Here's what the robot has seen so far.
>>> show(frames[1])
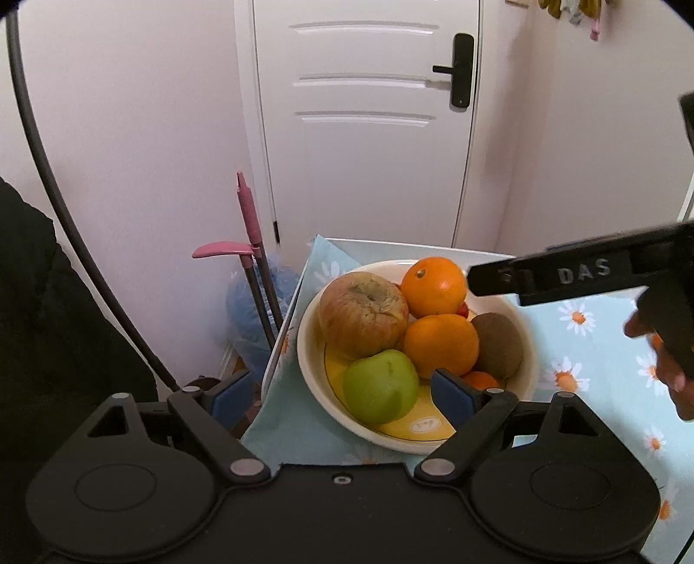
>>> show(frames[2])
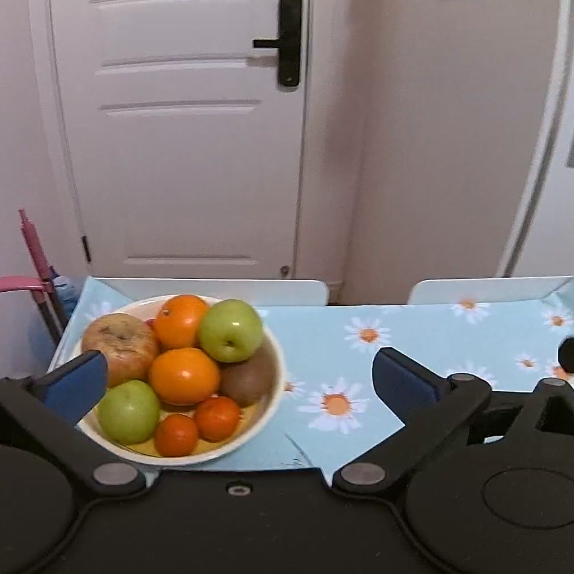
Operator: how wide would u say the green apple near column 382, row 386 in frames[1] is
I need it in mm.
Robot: About 54 millimeters, judging by the image.
